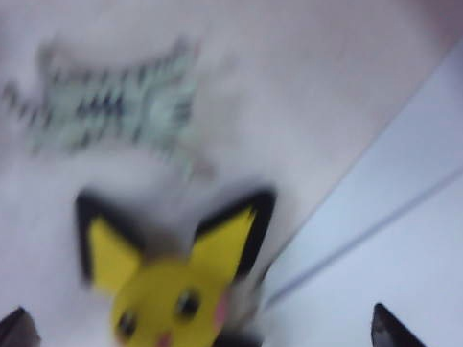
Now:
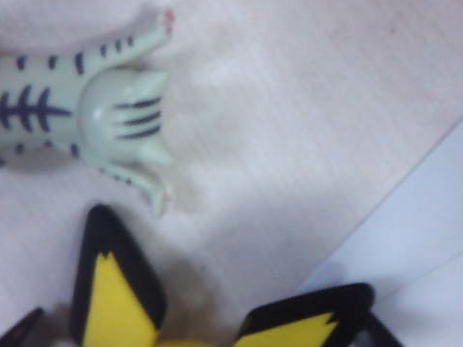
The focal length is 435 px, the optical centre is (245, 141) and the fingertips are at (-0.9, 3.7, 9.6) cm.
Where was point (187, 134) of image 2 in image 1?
[207, 127]
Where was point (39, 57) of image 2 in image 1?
[116, 74]
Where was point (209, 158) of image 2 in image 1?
[221, 143]
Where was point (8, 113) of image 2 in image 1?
[96, 111]
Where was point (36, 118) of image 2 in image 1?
[114, 114]
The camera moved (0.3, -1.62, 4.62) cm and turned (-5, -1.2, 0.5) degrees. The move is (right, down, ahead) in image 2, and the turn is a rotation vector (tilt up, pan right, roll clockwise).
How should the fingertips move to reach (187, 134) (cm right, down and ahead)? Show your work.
Match in image 1: (207, 127)
Lens distortion: small
Corrected for the turn = (207, 127) rotated by (5, 1.2, -0.5) degrees = (216, 89)
Disparity in y = 89 - 134 = -45 px
Pixels from centre = 89 - 141 = -52 px
Depth = (focal length × move down - pixels from centre × move ahead) / disparity = (435 × (-1.62) - (-52) × 4.62) / (-45) = (-704.7 - (-240.24)) / (-45) = -464.46 / (-45) = 10.3 cm
Right of the camera = (x - centre x) × depth / focal length = (187 - 245) × 10.3 / 435 = -1.4 cm
Down from the camera = (y - centre y) × depth / focal length = (134 - 141) × 10.3 / 435 = -0.2 cm
Offset = (right, down, depth) - fingertips = (-1.4, -0.2, 10.3) - (-0.9, 3.7, 9.6) = (-0.5, -3.9, 0.7) cm
Between the fingers? no
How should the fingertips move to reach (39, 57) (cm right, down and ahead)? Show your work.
Match in image 1: (116, 74)
Lens distortion: small
Corrected for the turn = (116, 74) rotated by (5, 1.2, -0.5) degrees = (123, 36)
Disparity in x = 123 - 39 = 84 px
Pixels from centre = 123 - 245 = -122 px
Depth = (focal length × move right - pixels from centre × move ahead) / disparity = (435 × 0.3 - (-122) × 4.62) / 84 = (130.5 - (-563.64)) / 84 = 694.14 / 84 = 8.3 cm
Right of the camera = (x - centre x) × depth / focal length = (39 - 245) × 8.3 / 435 = -3.9 cm
Down from the camera = (y - centre y) × depth / focal length = (57 - 141) × 8.3 / 435 = -1.6 cm
Offset = (right, down, depth) - fingertips = (-3.9, -1.6, 8.3) - (-0.9, 3.7, 9.6) = (-3.0, -5.3, -1.3) cm
Between the fingers? no
